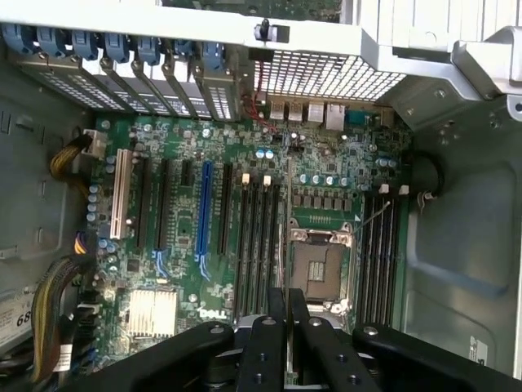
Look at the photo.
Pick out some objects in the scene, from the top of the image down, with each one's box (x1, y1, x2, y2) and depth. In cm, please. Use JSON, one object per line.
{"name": "red wire", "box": [243, 61, 277, 131], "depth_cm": 31.2}
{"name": "green computer motherboard", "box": [90, 112, 410, 368], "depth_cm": 32.1}
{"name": "multicolored cable bundle", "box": [50, 134, 92, 199], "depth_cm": 24.9}
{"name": "multicolored cable bundle", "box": [74, 232, 87, 255], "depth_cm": 28.0}
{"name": "multicolored cable bundle", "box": [31, 255, 95, 383], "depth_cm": 23.3}

